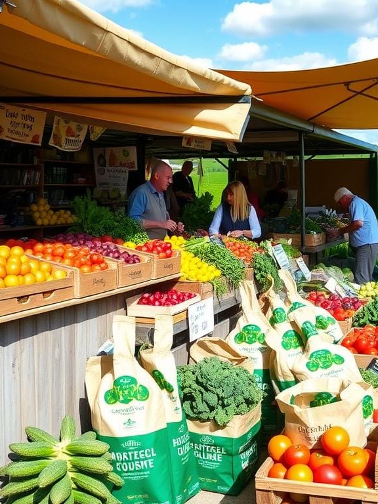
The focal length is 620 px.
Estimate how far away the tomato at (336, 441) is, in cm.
301.0
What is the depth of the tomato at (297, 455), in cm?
301.8
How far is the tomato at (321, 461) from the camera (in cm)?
299.6
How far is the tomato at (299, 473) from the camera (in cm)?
288.7
